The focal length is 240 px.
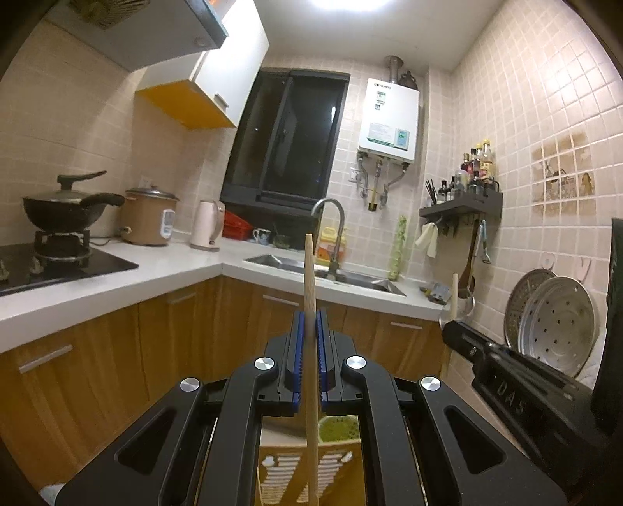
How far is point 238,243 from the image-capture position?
142.3 centimetres

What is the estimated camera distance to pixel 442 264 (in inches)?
45.22

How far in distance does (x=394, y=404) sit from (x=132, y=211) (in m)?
1.071

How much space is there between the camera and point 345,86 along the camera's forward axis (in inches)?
53.40

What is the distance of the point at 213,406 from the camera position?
0.066 meters

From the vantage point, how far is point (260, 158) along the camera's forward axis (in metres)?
1.499

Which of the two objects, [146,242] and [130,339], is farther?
[146,242]

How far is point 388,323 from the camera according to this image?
863 millimetres

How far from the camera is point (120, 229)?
76.4cm

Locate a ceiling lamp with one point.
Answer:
(343, 4)

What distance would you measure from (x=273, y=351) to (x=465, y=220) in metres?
1.142

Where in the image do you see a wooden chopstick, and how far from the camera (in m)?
(310, 311), 0.128 m

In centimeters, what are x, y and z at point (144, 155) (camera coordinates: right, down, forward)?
(-83.4, -50.7, 89.2)

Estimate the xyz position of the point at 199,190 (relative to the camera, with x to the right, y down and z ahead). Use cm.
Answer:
(-64.6, -38.9, 123.2)

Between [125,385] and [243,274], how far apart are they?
589mm

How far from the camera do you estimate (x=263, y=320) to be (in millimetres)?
905

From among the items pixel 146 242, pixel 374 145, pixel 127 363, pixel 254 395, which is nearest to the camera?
pixel 254 395

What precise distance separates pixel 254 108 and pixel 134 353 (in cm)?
169.2

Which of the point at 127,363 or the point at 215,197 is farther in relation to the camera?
the point at 215,197
